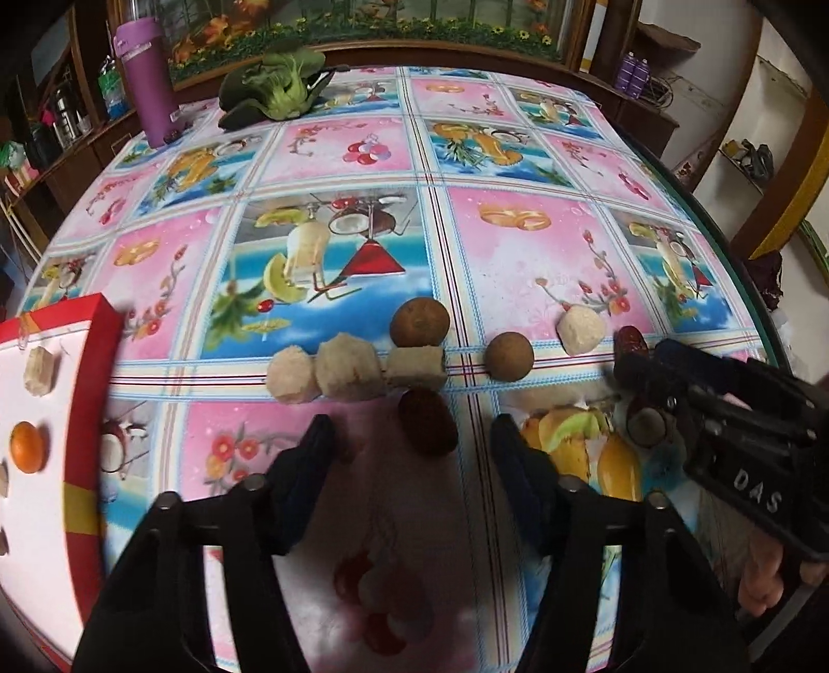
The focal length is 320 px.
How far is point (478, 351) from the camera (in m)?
0.144
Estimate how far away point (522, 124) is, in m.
0.293
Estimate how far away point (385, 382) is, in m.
0.119
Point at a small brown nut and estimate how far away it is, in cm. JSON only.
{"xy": [508, 356], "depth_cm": 12.3}
